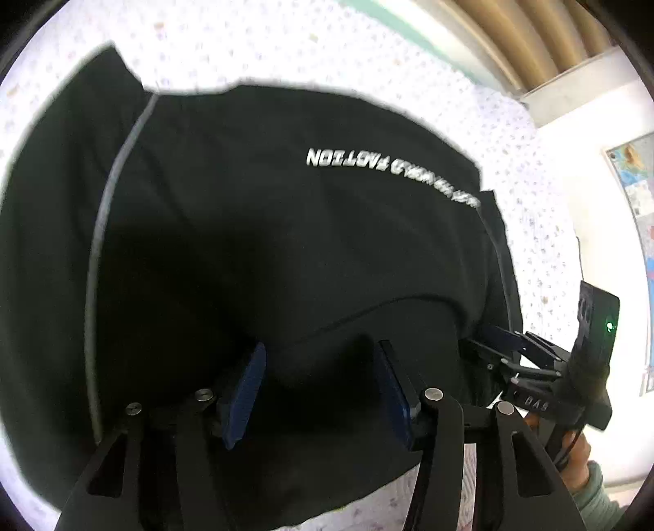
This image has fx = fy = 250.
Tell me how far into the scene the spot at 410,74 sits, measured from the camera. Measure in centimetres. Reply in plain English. The distance from the camera to the spot at 410,74 comes out to 36.9 centimeters.
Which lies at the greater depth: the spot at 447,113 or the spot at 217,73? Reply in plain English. Between the spot at 217,73 and the spot at 447,113, the one that lies farther from the camera is the spot at 447,113.
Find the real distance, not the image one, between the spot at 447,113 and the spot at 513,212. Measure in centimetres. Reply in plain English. Measured in 3D, the distance from the spot at 447,113 to the spot at 513,212 is 26.5 centimeters.
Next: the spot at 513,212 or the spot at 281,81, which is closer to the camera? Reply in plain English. Looking at the spot at 513,212 and the spot at 281,81, the camera sits closer to the spot at 281,81.
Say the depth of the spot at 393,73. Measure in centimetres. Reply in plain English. Relative to the camera, the spot at 393,73 sits at a depth of 34.0 centimeters.
